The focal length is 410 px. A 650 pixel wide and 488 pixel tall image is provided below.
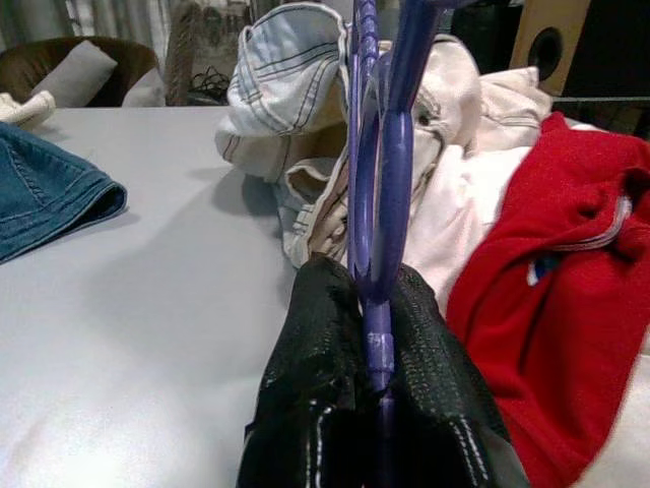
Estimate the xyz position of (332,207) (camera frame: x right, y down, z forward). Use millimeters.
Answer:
(4, -19, 227)

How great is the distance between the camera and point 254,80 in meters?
0.267

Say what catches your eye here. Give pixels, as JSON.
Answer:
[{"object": "purple hanger", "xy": [378, 151]}]

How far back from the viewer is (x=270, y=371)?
0.064 meters

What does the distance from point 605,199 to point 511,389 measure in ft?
0.418

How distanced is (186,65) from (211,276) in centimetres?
115.5

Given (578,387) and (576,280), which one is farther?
(576,280)

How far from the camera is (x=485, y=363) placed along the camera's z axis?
0.176 m

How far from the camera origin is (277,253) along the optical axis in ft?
0.995

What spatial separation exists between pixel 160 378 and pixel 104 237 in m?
0.166

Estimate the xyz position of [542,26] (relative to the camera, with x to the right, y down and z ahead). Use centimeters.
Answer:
(49.0, -48.4, 91.4)

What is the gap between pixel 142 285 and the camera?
0.876ft

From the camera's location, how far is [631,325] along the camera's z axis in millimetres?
153

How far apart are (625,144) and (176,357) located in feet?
1.053

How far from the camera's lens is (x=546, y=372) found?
0.536 ft

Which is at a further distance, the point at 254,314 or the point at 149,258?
the point at 149,258

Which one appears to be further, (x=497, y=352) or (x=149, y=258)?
(x=149, y=258)

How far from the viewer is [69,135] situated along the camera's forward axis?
1.772 ft
